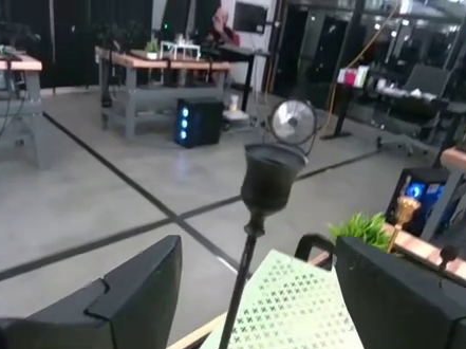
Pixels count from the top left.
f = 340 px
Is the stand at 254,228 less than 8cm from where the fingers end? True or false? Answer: True.
